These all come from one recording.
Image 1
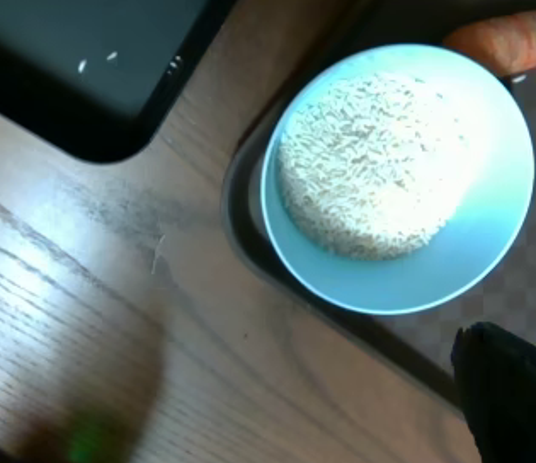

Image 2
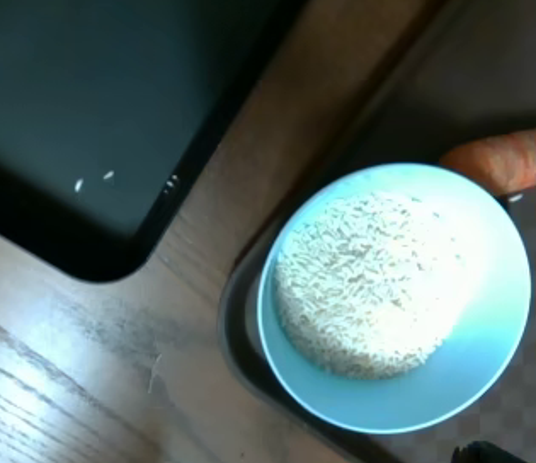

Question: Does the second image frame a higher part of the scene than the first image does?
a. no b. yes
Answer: b.

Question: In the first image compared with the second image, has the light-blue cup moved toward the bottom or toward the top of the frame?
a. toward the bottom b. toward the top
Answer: b.

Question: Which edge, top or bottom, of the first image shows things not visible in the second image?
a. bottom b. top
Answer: a.

